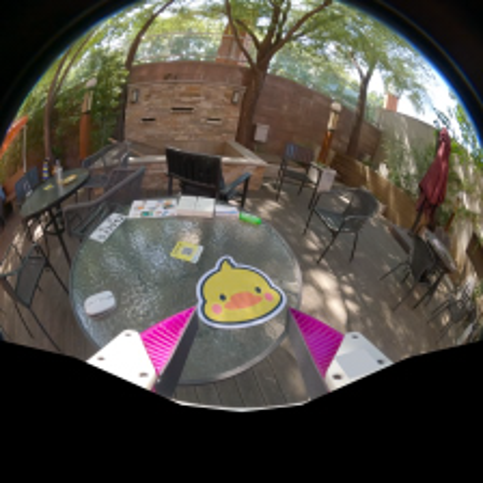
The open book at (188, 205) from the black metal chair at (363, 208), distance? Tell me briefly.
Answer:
Just about 177.1 cm.
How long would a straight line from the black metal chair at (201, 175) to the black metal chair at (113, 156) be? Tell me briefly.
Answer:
193.7 cm or so.
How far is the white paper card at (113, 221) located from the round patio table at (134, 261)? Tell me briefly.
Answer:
roughly 26.5 cm
